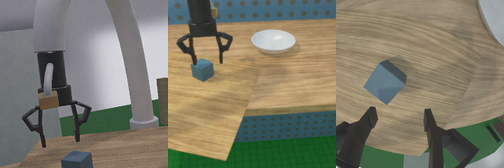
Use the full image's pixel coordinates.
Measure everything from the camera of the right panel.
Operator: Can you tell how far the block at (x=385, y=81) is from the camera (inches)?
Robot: ~4.8in
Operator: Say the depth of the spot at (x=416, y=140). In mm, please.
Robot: ~239mm
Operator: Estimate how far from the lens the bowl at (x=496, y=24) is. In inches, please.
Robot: ~5.4in
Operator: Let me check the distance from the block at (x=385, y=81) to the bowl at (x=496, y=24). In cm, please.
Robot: ~26.8cm
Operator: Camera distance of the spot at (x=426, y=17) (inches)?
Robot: ~5.3in
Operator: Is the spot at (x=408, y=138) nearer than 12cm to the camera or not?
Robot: no
